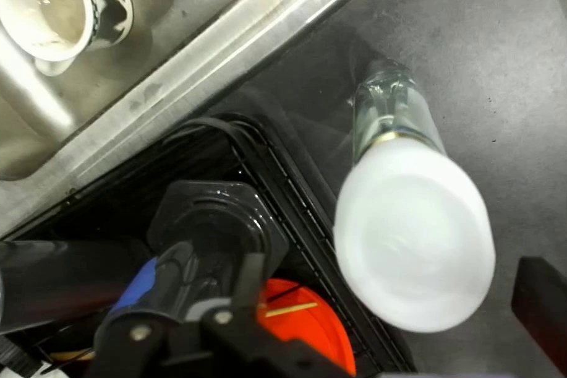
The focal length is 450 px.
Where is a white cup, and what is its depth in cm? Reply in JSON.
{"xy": [59, 28], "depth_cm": 42.4}
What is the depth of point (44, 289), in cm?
26.7
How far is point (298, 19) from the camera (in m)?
0.31
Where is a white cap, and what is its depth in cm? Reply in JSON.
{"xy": [413, 231], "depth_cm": 14.2}
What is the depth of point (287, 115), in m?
0.34
